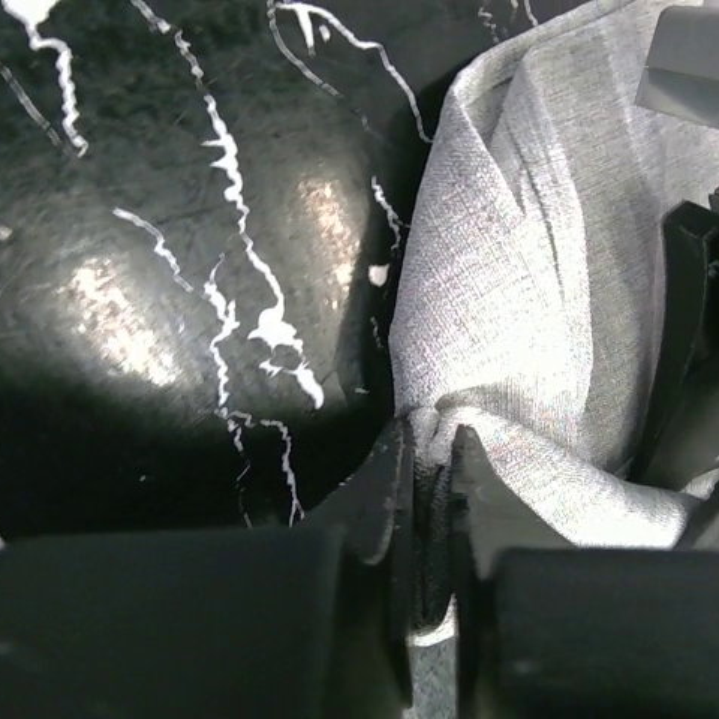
The TCP must translate sideways to align with the cloth at [529, 310], by 1 inch to the right.
